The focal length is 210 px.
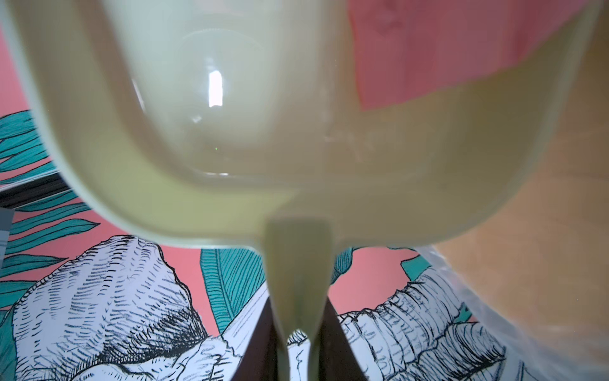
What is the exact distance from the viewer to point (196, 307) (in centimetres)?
38.8

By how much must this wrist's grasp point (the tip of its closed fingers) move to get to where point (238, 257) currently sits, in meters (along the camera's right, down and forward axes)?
(-0.117, 0.082, 0.321)

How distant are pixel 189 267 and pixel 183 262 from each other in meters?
0.017

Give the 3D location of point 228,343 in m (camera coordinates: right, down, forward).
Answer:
(-0.120, 0.256, 0.368)

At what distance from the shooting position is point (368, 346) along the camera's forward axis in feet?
1.172

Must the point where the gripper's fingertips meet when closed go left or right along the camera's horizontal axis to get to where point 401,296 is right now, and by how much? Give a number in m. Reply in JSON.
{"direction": "right", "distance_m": 0.184}

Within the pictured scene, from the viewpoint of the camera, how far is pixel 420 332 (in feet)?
1.183

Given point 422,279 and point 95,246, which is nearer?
point 422,279

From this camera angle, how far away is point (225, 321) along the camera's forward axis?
0.379 meters

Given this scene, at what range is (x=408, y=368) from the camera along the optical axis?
0.346 m

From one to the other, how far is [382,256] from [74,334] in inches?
22.54

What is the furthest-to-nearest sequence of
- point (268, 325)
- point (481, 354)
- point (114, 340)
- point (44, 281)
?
point (44, 281)
point (114, 340)
point (481, 354)
point (268, 325)

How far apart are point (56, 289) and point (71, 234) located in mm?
98

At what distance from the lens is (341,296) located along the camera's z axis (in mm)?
384

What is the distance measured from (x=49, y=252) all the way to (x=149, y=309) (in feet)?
0.840

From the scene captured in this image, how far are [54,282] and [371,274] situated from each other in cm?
60.8

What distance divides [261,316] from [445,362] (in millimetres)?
429

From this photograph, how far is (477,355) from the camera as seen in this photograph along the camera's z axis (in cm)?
34.7

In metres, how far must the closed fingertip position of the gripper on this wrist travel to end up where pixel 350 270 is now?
0.333

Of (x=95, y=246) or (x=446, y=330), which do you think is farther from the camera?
(x=95, y=246)

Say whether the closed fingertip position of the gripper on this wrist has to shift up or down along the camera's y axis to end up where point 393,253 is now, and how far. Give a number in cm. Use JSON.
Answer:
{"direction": "down", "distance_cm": 7.1}

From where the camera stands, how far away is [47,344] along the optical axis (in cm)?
37.7

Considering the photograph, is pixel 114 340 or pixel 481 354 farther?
pixel 114 340

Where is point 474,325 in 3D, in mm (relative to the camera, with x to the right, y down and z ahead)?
(299, 223, 361)

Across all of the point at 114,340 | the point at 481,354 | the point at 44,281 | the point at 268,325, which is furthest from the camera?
the point at 44,281

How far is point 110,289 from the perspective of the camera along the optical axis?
40.5cm

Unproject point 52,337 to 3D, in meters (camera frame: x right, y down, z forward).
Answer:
(-0.438, 0.256, 0.381)
